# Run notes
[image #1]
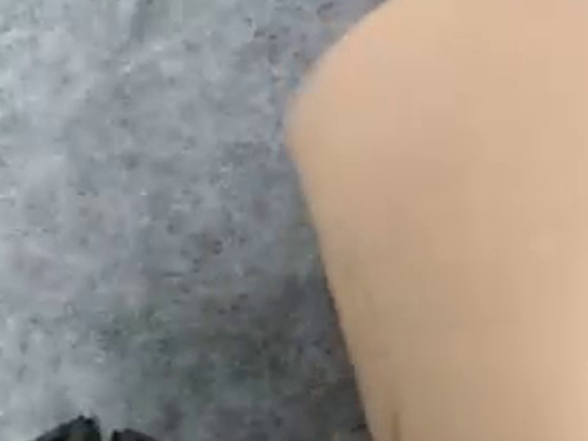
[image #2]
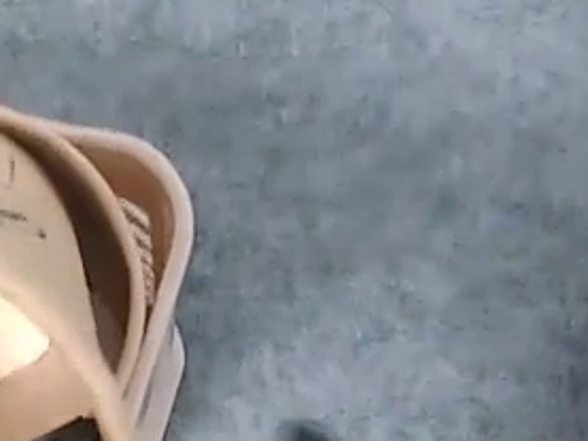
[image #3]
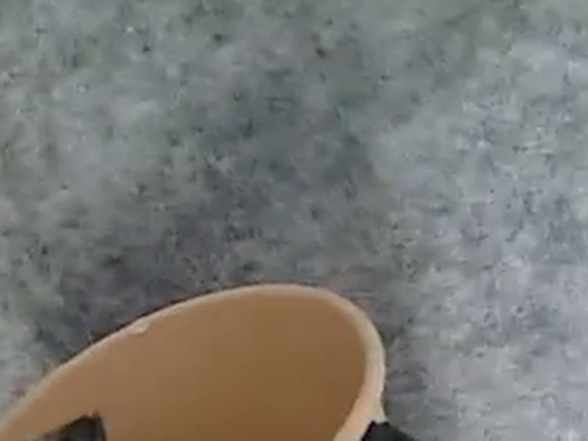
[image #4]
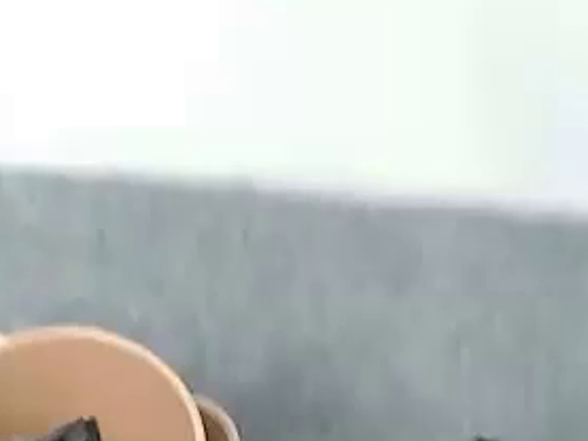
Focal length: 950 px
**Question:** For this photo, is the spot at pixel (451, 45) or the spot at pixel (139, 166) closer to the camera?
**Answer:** the spot at pixel (451, 45)

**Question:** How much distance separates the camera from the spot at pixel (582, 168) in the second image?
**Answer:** 350 millimetres

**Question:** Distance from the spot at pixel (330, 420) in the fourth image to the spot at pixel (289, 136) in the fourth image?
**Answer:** 156 millimetres

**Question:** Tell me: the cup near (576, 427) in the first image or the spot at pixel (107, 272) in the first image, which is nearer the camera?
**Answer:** the cup near (576, 427) in the first image

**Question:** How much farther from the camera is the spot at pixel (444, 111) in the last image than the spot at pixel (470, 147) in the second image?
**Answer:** 148 millimetres

